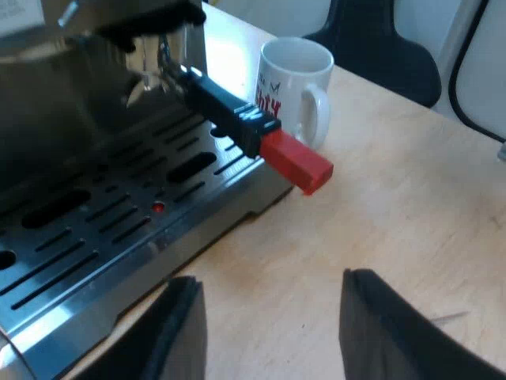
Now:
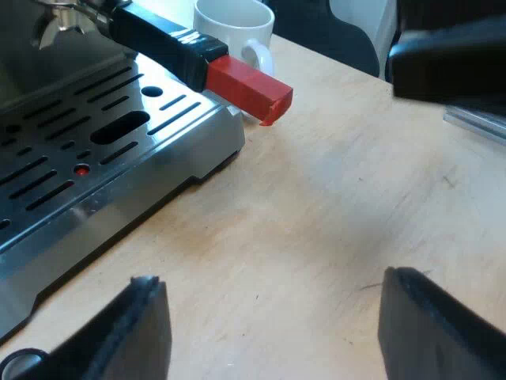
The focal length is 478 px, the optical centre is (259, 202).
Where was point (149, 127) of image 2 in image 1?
[215, 168]
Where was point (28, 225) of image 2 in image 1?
[114, 256]
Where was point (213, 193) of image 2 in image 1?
[268, 225]
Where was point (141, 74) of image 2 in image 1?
hidden
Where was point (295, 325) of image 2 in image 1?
[335, 356]
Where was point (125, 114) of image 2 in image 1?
[195, 155]
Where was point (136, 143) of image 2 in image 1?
[203, 183]
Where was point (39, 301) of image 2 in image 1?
[118, 318]
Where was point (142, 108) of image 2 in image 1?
[210, 149]
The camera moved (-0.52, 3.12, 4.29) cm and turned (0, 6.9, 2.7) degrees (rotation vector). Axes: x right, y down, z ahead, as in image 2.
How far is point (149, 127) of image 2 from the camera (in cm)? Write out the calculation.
Same point in image 1: (215, 168)
Lens distortion: small
Without the rotation = (215, 168) rotated by (0, -6.9, -2.7) degrees = (154, 171)
Shift in y = 171 - 127 = 44 px
Pixels from centre = 171 - 202 = -31 px
Depth = (focal length × move down - pixels from centre × move ahead) / shift = (478 × 3.12 - (-31) × 4.29) / 44 = (1491.36 - (-132.99)) / 44 = 1624.35 / 44 = 36.9 cm
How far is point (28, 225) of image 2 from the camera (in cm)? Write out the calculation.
Same point in image 1: (114, 256)
Lens distortion: small
Without the rotation = (114, 256) rotated by (0, -6.9, -2.7) degrees = (51, 267)
Shift in y = 267 - 225 = 42 px
Pixels from centre = 267 - 202 = 65 px
Depth = (focal length × move down - pixels from centre × move ahead) / shift = (478 × 3.12 - 65 × 4.29) / 42 = (1491.36 - 278.85) / 42 = 1212.51 / 42 = 28.9 cm
